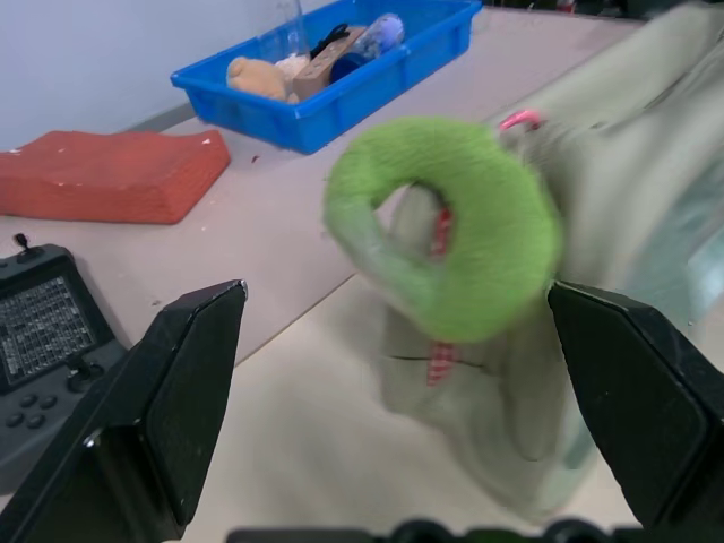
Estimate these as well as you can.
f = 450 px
Question: How much further away from here is the spot at (429, 347) than the spot at (552, 235)? Give it in inches.
Answer: 2.2 in.

Question: Report the point-to-point distance between the spot at (552, 235) and the spot at (370, 200). Give it in inches.
Answer: My estimate is 1.9 in.

Question: Of the two, the spot at (302, 130) and the spot at (651, 178), which is closest to the camera?
Answer: The spot at (651, 178), I think.

Question: Please report the distance between the lens and the spot at (503, 165). Give it in inches.
Answer: 4.3 in.

